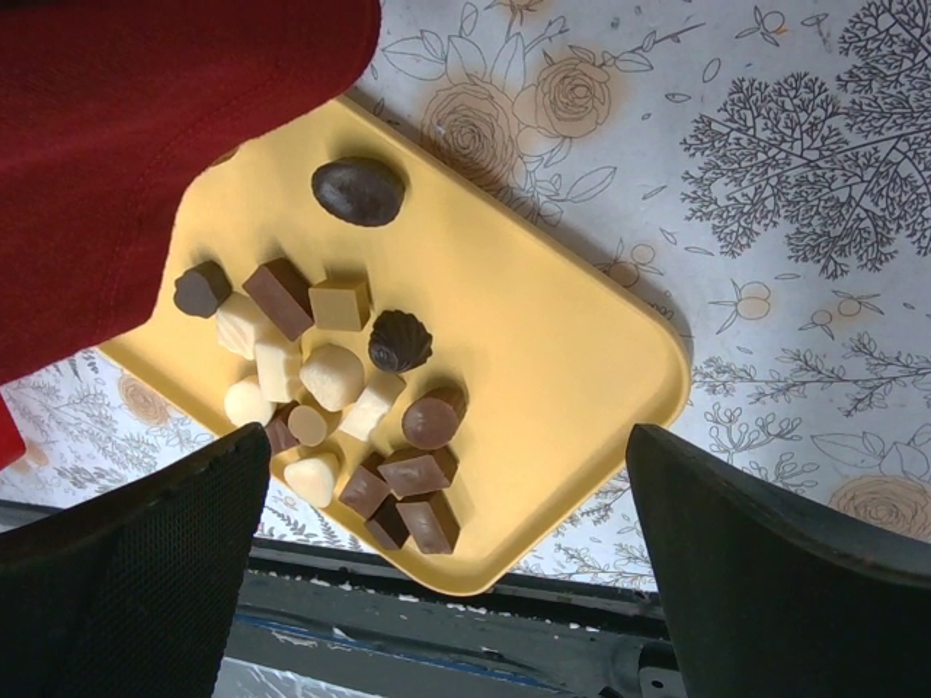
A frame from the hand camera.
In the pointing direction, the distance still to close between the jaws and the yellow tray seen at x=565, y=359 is 0.088 m.
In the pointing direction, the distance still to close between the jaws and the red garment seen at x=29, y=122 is 0.014 m.
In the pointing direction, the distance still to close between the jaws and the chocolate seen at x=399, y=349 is 0.100 m.
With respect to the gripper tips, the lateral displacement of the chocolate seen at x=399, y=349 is 0.024 m to the left.
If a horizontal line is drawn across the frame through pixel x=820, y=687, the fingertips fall above it.
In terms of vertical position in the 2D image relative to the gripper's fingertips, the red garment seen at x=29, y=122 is further up.
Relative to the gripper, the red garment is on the left.
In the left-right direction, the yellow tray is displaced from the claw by 0.047 m to the right.
